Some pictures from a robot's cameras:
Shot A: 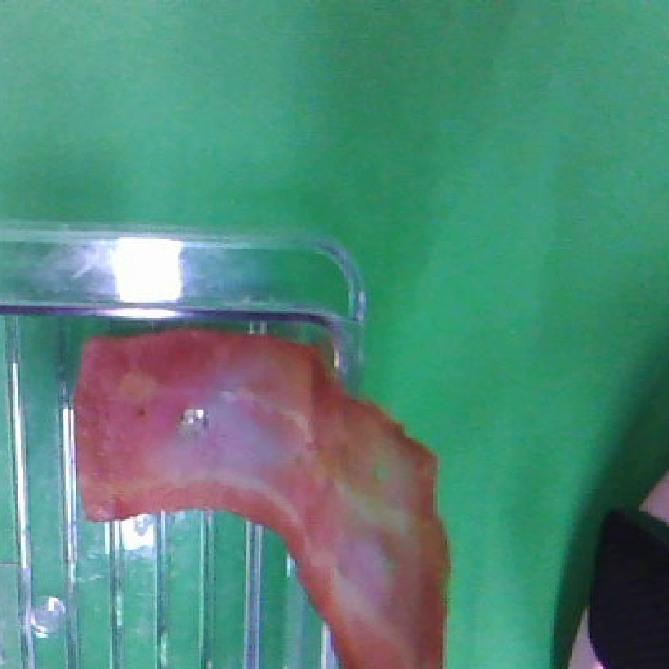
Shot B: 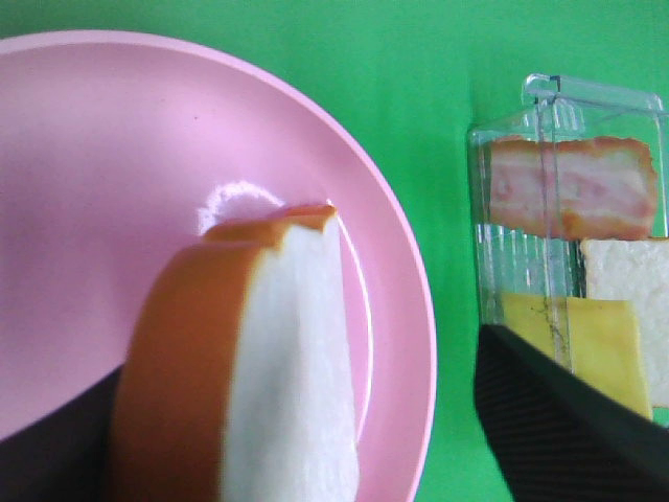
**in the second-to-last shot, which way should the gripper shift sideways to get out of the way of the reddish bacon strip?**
right

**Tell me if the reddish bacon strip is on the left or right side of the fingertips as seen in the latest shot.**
right

